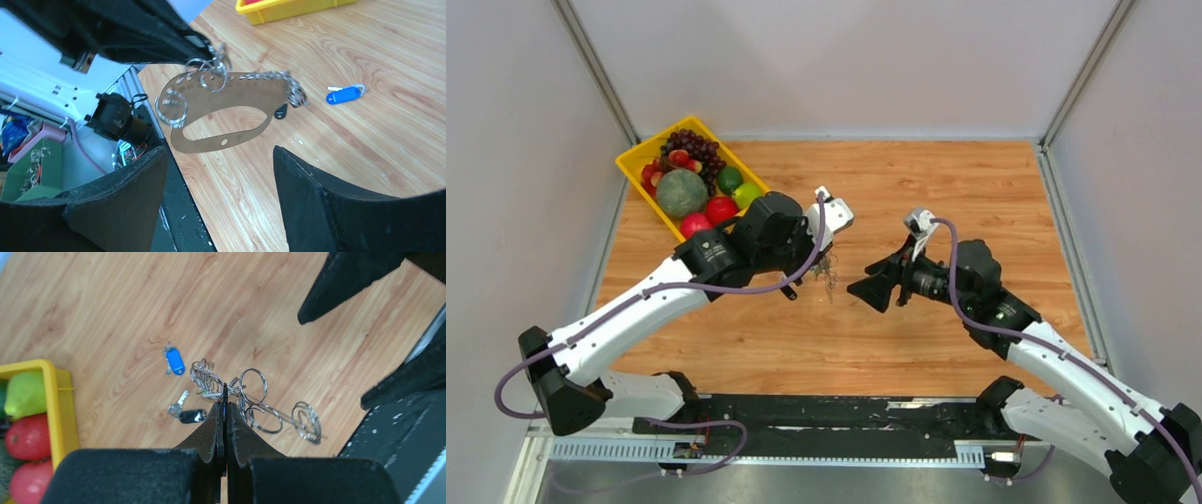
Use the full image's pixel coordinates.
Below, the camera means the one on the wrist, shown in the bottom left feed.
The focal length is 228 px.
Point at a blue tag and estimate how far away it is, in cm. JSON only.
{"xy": [174, 360], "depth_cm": 39.1}
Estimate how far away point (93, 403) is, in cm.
41.2
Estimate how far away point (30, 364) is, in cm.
35.8
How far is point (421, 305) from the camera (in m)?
0.357
